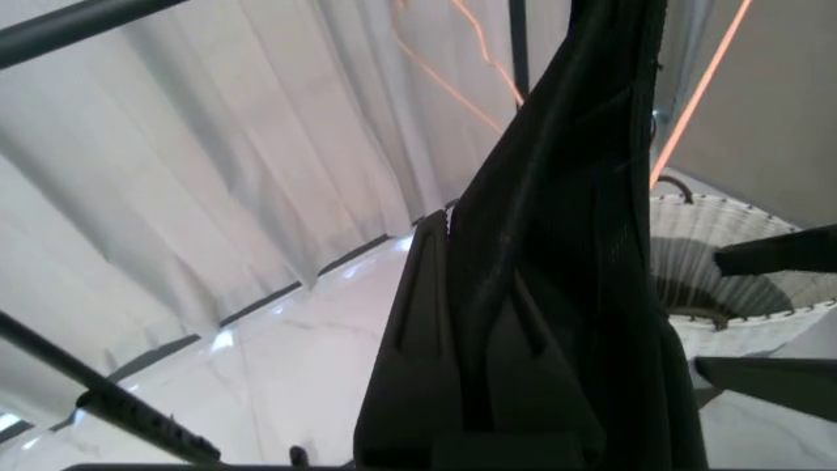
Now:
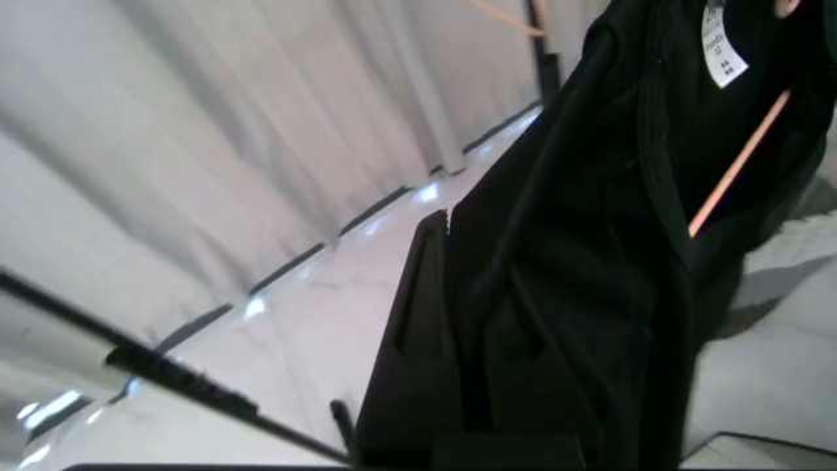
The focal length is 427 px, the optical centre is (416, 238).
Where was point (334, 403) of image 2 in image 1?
[293, 449]
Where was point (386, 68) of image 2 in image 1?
[381, 123]
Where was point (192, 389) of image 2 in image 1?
[158, 433]
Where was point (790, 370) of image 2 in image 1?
[735, 453]
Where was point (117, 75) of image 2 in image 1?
[120, 104]
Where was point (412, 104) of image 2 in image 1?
[402, 158]
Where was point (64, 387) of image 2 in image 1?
[4, 410]
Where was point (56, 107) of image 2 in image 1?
[54, 129]
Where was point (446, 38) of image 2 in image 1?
[440, 102]
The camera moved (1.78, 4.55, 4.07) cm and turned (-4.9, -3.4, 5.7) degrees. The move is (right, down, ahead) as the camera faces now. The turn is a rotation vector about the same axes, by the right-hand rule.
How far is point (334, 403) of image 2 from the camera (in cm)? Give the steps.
Same point in image 1: (293, 449)
Lens distortion: small
Without the rotation = (293, 449) rotated by (4.9, 3.4, -5.7) degrees = (343, 412)
Parallax in x = 343 - 334 = 9 px, too small to triangulate
Estimated depth ≈ 118.7 cm
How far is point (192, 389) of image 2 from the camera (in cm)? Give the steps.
Same point in image 1: (158, 433)
Lens distortion: small
Without the rotation = (158, 433) rotated by (4.9, 3.4, -5.7) degrees = (217, 407)
Parallax in x = 217 - 192 = 25 px
Pixels from centre = 217 - 416 = -199 px
Depth = (focal length * move right - pixels from centre * move ahead) / parallax = (427 * 1.78 - (-199) * 4.07) / 25 = (760.06 - (-809.93)) / 25 = 1569.99 / 25 = 62.8 cm
